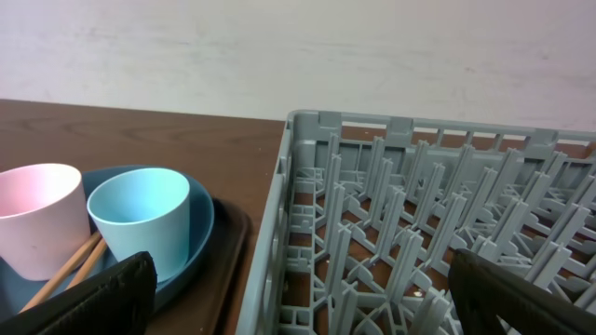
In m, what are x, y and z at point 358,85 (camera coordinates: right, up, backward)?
(0.121, 0.154, -0.573)

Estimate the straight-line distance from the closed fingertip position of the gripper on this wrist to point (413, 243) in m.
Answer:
0.166

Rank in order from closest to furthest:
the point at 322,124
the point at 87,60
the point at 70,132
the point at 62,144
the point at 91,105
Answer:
1. the point at 322,124
2. the point at 62,144
3. the point at 70,132
4. the point at 87,60
5. the point at 91,105

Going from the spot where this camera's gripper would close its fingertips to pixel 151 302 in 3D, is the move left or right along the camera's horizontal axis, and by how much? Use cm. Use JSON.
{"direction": "left", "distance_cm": 4.5}

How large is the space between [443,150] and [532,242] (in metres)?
0.147

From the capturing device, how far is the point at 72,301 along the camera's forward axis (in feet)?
0.207

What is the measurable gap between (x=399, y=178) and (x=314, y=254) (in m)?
0.191

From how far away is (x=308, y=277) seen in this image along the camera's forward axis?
282mm

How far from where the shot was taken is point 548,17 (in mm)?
495

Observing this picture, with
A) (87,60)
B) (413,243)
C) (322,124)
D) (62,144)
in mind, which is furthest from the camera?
(87,60)

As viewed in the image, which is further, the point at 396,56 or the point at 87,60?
the point at 87,60

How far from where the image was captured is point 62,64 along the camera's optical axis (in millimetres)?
592

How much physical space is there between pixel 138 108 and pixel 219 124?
19.0cm

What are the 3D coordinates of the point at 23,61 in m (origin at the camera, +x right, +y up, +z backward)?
(-0.540, 0.208, -0.596)

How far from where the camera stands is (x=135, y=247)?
0.753 feet

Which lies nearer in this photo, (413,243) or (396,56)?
(413,243)

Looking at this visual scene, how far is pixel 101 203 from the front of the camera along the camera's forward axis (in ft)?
0.802

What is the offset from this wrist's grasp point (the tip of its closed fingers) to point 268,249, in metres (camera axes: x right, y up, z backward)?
(-0.017, -0.018, -0.097)

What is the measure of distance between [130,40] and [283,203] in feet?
1.628

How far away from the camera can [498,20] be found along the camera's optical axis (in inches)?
19.81

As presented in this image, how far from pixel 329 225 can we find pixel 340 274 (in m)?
0.064

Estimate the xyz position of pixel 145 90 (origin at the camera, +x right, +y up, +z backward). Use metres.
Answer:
(-0.302, 0.153, -0.607)

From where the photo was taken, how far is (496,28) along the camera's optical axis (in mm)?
509

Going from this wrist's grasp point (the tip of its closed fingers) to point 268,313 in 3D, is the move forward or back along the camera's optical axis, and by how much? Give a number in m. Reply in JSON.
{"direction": "forward", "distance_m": 0.099}

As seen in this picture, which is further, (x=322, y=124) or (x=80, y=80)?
(x=80, y=80)

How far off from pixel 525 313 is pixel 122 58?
2.243ft

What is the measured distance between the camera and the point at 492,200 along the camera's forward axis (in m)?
0.386
